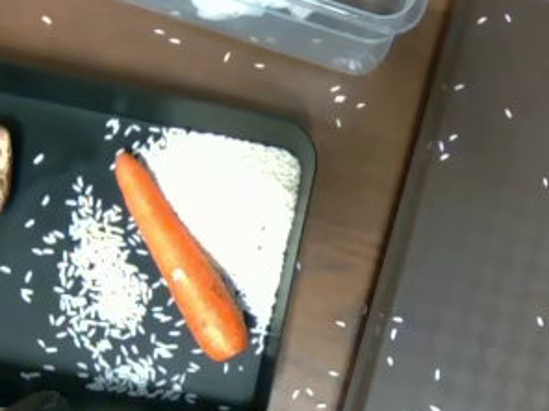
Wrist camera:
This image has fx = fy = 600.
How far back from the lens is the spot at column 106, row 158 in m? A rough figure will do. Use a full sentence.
Seen from the camera, the spot at column 106, row 158 lies at a depth of 0.39m.
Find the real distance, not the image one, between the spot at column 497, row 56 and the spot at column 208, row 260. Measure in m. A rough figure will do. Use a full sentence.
The actual distance between the spot at column 497, row 56 and the spot at column 208, row 260 is close to 0.24m.
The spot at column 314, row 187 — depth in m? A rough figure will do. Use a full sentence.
The scene depth at the spot at column 314, row 187 is 0.39m.
